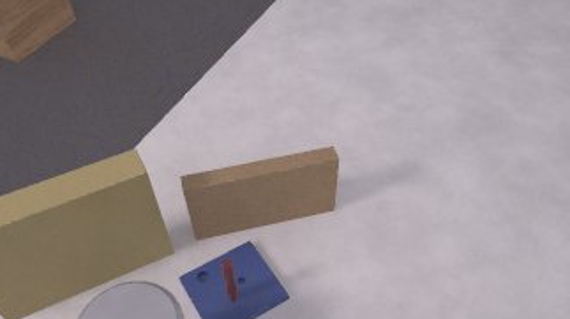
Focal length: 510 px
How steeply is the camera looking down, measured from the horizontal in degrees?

Around 47°.

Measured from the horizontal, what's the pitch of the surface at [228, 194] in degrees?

Around 90°.

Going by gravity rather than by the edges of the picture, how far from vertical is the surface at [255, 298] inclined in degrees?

Around 90°.

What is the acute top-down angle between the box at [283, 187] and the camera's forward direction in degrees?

Around 77°.

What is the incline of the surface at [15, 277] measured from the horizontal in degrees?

Around 90°.

